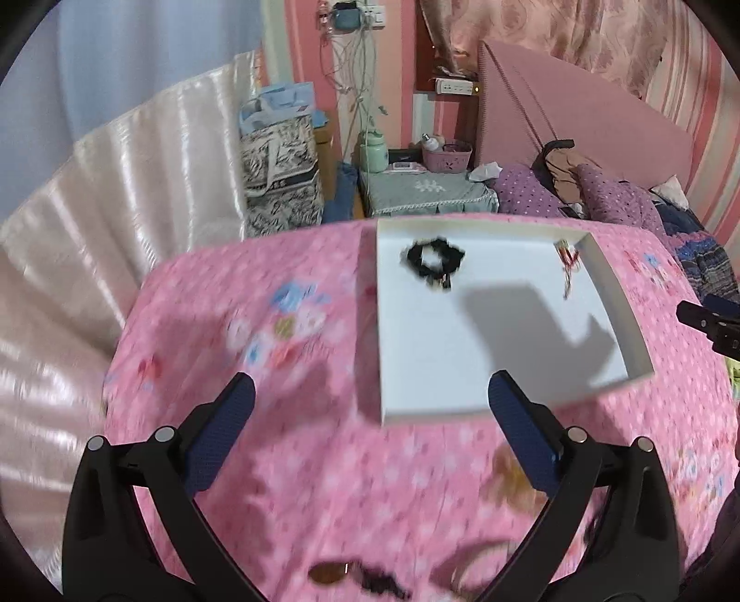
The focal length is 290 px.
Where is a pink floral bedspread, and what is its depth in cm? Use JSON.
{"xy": [314, 483], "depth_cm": 19.8}
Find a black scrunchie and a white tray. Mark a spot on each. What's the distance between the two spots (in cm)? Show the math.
Black scrunchie: pixel (451, 255), depth ≈ 32.9 cm
White tray: pixel (504, 314), depth ≈ 29.4 cm
Gap in the image plane ≈ 8.7 cm
Depth gap = 32.9 - 29.4 = 3.5 cm
Total distance = sqrt(gap in the image plane^2 + depth gap^2) = sqrt(8.7^2 + 3.5^2) = 9.4 cm
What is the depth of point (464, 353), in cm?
27.0
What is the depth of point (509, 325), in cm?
28.6
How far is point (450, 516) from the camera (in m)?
0.179
